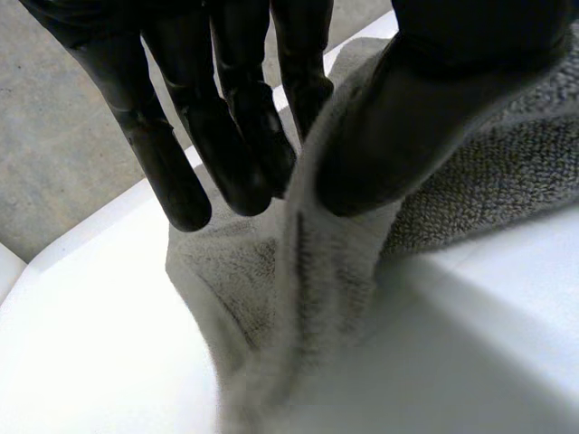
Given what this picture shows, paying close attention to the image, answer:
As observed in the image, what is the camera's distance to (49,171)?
1.789 feet

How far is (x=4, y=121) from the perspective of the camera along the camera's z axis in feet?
1.656

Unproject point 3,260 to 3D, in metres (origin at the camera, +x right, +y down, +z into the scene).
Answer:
(-0.423, 0.060, 0.518)

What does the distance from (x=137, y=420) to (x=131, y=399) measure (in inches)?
0.64

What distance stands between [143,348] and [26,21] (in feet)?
1.683

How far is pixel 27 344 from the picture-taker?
304 mm

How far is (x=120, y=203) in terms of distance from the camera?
0.536 m

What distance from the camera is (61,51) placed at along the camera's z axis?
0.501 m

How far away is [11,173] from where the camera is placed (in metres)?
0.529

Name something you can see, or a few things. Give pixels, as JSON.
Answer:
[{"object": "towel", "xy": [317, 272]}]

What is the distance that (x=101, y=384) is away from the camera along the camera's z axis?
0.671 feet

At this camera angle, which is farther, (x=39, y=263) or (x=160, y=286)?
(x=39, y=263)

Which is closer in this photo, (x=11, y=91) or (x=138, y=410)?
(x=138, y=410)

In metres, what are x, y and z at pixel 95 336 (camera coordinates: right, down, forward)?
(-0.140, 0.084, 0.253)

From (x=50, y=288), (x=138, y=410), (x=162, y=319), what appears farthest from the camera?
(x=50, y=288)

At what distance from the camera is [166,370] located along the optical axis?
188 millimetres

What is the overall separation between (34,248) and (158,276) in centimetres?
43.2

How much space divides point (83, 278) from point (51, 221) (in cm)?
27.9
